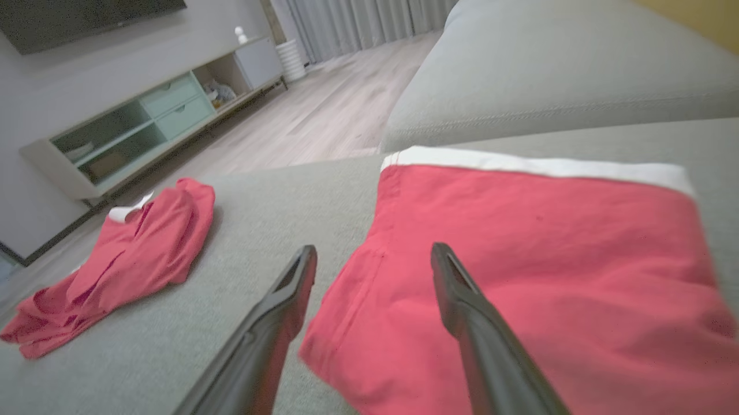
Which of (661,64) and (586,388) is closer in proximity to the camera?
(586,388)

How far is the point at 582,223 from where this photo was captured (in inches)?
6.70

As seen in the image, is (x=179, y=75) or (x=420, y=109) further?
(x=179, y=75)

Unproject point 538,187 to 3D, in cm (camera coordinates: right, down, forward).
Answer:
(12.3, -3.2, 20.7)

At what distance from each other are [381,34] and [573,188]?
363.3 cm

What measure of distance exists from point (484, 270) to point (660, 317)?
0.079m

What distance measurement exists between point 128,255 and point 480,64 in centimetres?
62.6

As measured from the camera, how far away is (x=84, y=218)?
1680mm

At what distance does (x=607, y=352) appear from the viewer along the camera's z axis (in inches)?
4.68

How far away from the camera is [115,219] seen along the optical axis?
336 mm

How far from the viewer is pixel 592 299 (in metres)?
0.136

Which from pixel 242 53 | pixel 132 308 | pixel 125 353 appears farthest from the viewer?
pixel 242 53

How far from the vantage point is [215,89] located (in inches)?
90.67

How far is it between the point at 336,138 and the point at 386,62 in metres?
1.409

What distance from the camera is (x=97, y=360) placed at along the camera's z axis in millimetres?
232

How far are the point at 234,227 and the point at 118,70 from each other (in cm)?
238.8

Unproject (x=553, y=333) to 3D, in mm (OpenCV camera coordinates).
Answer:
(85, 48, 130)

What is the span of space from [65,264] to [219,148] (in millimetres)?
1091

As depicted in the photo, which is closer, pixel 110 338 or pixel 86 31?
pixel 110 338

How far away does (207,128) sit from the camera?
2.279 metres

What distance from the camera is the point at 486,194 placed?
214mm

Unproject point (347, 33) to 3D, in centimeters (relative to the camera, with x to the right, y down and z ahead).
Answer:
(-25.1, -226.3, 321.5)

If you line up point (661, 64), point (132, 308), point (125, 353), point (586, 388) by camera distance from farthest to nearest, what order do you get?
point (661, 64) > point (132, 308) > point (125, 353) > point (586, 388)
